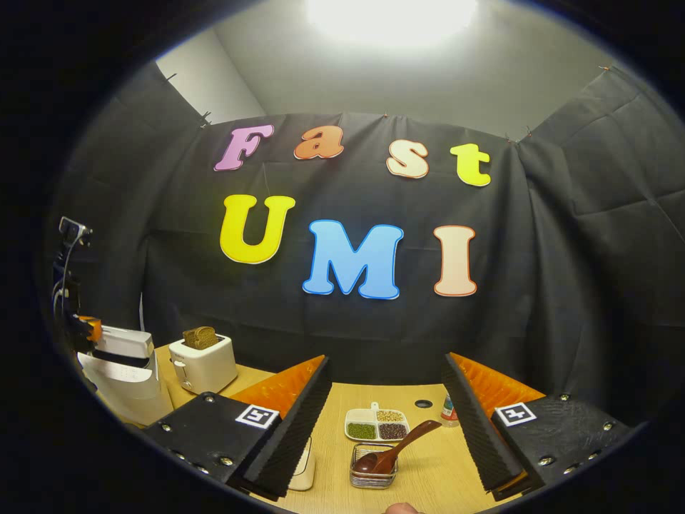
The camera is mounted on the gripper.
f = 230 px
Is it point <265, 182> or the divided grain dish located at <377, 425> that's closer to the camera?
the divided grain dish located at <377, 425>
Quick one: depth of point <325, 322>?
788 millimeters
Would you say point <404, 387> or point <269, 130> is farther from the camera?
point <269, 130>
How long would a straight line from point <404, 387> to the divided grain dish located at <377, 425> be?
264 millimeters
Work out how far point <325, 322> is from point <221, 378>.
434 millimeters
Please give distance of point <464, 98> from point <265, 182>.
1844 millimeters
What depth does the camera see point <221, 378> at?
537 millimeters
